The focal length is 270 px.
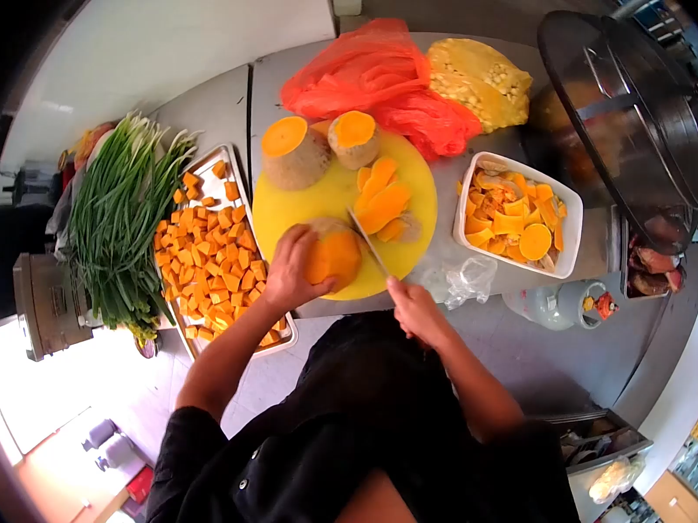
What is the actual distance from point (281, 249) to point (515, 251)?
0.486m

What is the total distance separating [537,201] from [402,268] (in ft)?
1.166

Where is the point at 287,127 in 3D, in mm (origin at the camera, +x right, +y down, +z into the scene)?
(-126, -267, 479)

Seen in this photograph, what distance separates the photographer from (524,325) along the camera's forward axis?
132.2 cm

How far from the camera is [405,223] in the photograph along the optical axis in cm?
55.8

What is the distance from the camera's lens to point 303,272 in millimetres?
445

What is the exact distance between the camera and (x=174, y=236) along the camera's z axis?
0.664 meters

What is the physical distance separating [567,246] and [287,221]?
690mm

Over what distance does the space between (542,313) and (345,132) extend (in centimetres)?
104.7

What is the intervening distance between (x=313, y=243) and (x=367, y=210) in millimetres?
163

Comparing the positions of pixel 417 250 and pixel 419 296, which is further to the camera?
pixel 417 250

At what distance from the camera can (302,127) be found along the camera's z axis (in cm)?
46.8

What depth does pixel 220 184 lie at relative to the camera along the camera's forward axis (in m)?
0.674

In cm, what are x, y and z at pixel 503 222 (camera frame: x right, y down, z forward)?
(31.7, -8.6, 48.8)

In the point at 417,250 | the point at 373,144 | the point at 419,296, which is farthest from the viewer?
the point at 417,250

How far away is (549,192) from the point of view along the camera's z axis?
0.492 meters

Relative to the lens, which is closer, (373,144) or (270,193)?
(373,144)

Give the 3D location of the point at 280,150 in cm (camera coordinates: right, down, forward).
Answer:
(-13.6, -21.6, 48.1)

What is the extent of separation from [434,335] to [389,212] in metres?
0.280

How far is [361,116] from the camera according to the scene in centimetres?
46.2

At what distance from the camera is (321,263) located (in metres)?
0.458

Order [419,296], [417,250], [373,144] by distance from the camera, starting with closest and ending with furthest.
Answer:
[419,296] < [373,144] < [417,250]
